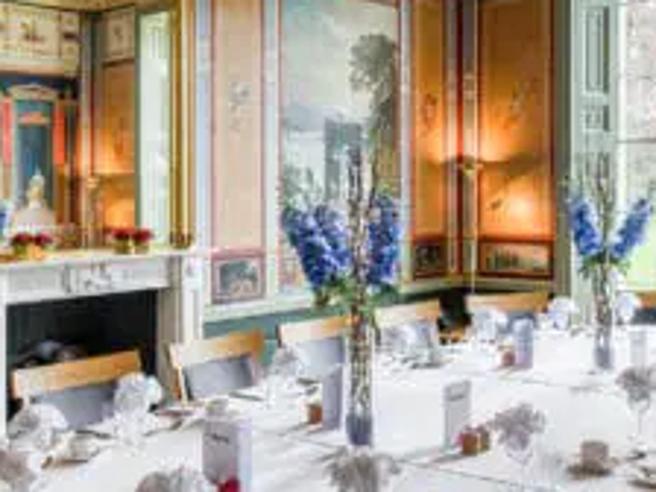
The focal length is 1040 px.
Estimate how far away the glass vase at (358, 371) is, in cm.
288.3
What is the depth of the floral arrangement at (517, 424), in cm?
246.3
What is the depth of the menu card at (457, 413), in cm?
293.9
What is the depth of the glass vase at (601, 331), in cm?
409.8
